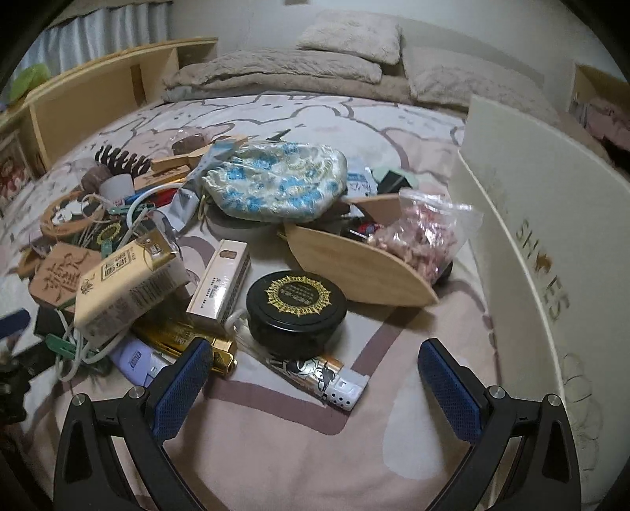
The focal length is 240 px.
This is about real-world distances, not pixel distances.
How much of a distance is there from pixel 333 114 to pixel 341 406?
495 mm

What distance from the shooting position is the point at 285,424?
0.092 meters

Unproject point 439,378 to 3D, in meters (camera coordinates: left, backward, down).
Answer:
(-0.052, -0.086, 0.046)

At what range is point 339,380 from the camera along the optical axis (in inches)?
3.90

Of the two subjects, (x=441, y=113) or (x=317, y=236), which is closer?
(x=317, y=236)

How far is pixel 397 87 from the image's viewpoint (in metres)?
0.576

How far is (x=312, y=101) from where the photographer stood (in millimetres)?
516

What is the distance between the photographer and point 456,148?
0.340m

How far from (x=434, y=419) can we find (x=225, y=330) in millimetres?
115

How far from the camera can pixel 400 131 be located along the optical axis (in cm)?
36.4

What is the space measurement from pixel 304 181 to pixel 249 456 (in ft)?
0.535

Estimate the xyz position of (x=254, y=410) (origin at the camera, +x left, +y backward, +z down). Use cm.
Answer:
(2.9, -9.6, 6.4)

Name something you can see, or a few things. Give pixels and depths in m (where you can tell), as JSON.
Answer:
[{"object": "blue floral pouch", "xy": [276, 185], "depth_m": 0.157}, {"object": "black round tin", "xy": [296, 307], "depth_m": 0.108}, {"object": "patterned lighter", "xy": [321, 374], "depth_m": 0.101}, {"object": "white box", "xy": [540, 244]}]

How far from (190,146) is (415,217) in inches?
11.74

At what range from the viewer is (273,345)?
0.340 ft

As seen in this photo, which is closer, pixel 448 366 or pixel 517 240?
pixel 448 366

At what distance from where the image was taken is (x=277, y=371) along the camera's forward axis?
0.362 ft

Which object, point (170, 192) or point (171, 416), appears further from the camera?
point (170, 192)
